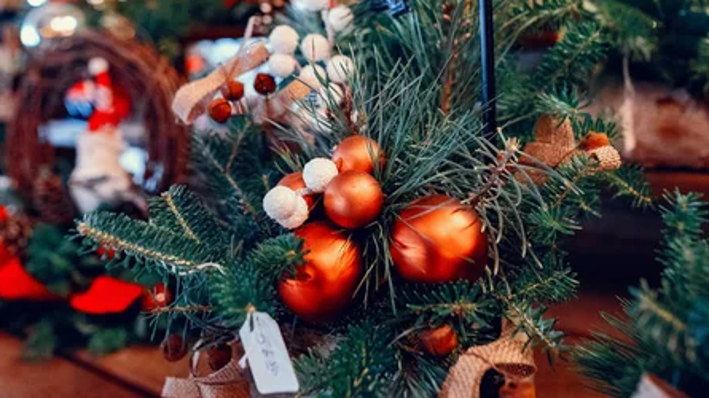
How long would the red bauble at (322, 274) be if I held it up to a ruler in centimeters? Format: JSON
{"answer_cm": 5.9}

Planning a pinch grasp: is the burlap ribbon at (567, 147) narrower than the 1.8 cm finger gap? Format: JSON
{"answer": false}

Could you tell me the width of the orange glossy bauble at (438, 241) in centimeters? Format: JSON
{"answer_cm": 5.9}

